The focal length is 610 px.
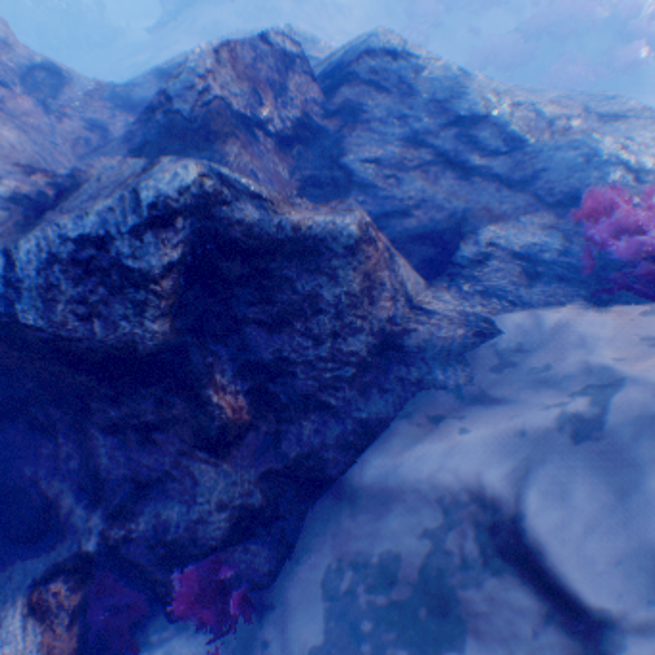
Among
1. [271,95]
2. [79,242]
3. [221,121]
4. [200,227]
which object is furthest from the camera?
[271,95]

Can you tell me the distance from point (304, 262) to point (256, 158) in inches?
80.4

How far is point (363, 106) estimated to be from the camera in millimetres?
7067

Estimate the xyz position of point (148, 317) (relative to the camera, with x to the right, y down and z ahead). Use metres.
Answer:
(-1.22, -0.07, 4.09)

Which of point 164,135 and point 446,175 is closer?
point 164,135

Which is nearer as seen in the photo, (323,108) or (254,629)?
(254,629)

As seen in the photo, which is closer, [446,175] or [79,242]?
[79,242]

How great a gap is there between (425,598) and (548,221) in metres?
3.67

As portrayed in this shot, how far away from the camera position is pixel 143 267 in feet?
13.4

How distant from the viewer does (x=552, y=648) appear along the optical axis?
3.56 m

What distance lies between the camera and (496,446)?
430 centimetres

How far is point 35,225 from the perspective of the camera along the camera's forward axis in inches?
178

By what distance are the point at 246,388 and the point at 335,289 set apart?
1.04 meters

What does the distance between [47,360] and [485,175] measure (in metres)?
4.71

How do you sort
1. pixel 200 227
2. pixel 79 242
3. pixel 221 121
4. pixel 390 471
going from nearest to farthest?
pixel 79 242 < pixel 200 227 < pixel 390 471 < pixel 221 121

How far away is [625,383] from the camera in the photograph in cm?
403

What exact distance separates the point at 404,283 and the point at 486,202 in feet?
5.72

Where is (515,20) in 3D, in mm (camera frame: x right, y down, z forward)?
(5845, -9693, 20006)

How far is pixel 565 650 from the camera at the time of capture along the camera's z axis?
3514 mm

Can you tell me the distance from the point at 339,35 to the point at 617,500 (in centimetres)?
1968

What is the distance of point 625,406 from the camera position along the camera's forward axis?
389 cm

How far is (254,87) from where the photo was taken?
6490 millimetres

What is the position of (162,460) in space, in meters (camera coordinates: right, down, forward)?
(-1.32, 1.05, 4.76)
